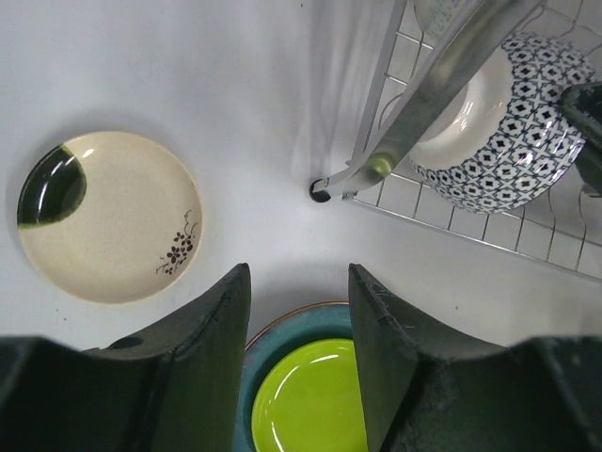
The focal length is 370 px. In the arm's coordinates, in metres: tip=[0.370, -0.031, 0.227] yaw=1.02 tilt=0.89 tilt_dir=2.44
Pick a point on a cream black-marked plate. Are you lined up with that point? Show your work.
Cream black-marked plate: pixel (109, 212)
Going straight down, the gripper lands at: (262, 245)
Gap right in the picture: about -0.139 m
Gap up in the picture: about 0.033 m
Picture right, in the arm's axes = (cos(yaw), sin(yaw)) = (cos(1.02), sin(1.02)) = (0.523, 0.852)
Picture up, in the arm's axes = (-sin(yaw), cos(yaw)) = (-0.852, 0.523)
Move = gap right * picture right + gap up * picture up = -0.139 * (0.523, 0.852) + 0.033 * (-0.852, 0.523) = (-0.101, -0.101) m
Goal = tip + move = (0.370, -0.031) + (-0.101, -0.101) = (0.269, -0.132) m
Distance to move = sqrt((-0.101)^2 + (-0.101)^2) = 0.143 m
Lined up (within 0.02 m)? 0.143 >= 0.02, so no
